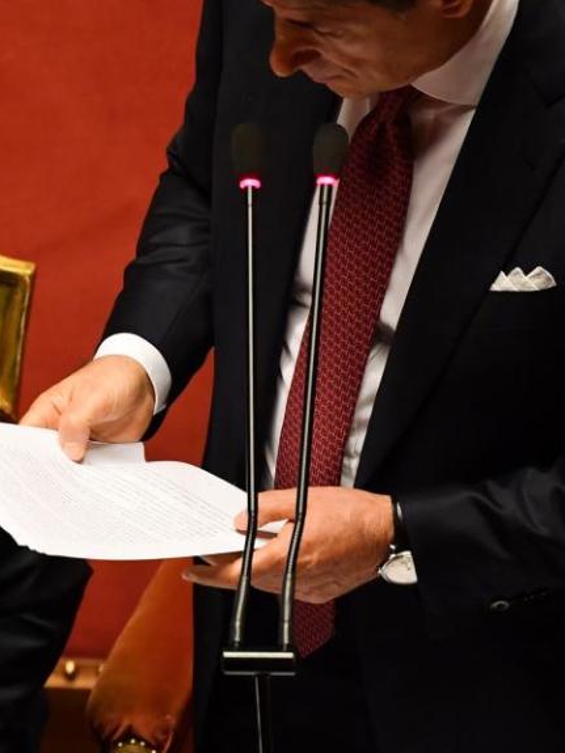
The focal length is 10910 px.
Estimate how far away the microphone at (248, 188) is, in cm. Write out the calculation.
Edge pixels: (245, 124), (242, 648)
Actual size across the view ≈ 35.8 cm
Size in pixels = √((245 − 242)² + (648 − 124)²) = 524 px
Depth = focal length × actual size ÷ size in pixels = 10910 × 35.8 ÷ 524 = 745.4 cm
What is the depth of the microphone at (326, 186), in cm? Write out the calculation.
Edge pixels: (329, 125), (293, 640)
Actual size across the view ≈ 35.1 cm
Size in pixels = √((329 − 293)² + (640 − 125)²) = 516 px
Depth = focal length × actual size ÷ size in pixels = 10910 × 35.1 ÷ 516 = 742.1 cm
